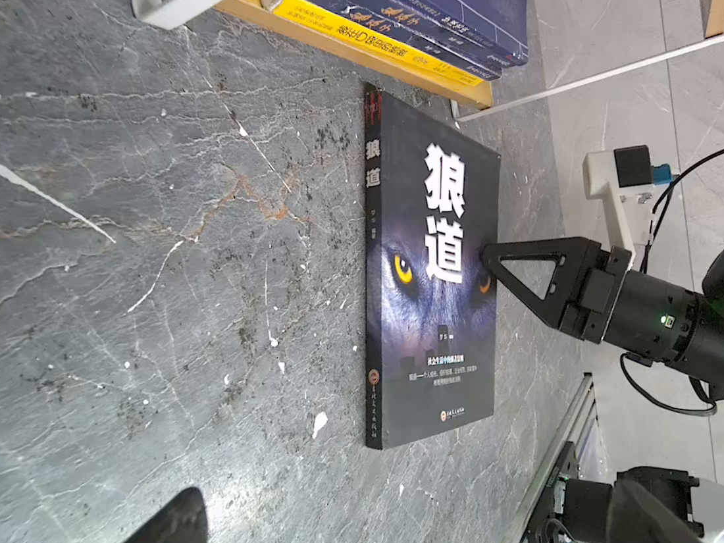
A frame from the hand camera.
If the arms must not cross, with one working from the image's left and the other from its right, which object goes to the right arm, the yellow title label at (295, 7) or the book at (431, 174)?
the book
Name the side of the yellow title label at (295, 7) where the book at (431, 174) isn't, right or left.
left
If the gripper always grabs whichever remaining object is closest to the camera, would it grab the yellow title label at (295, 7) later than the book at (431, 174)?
no
